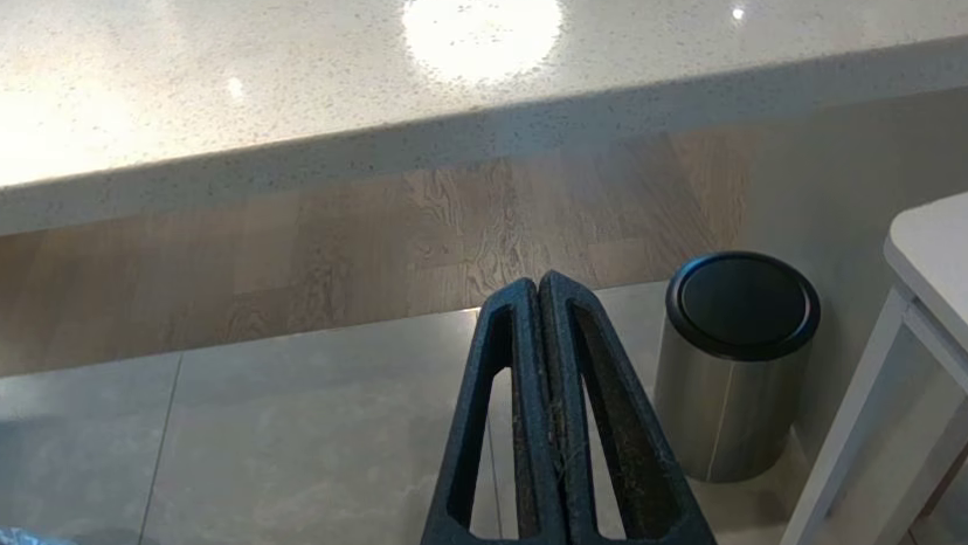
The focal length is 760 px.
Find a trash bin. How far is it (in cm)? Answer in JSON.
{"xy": [742, 301], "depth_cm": 104.2}
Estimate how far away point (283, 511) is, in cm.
124.4
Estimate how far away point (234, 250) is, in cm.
166.8
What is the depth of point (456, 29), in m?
0.540
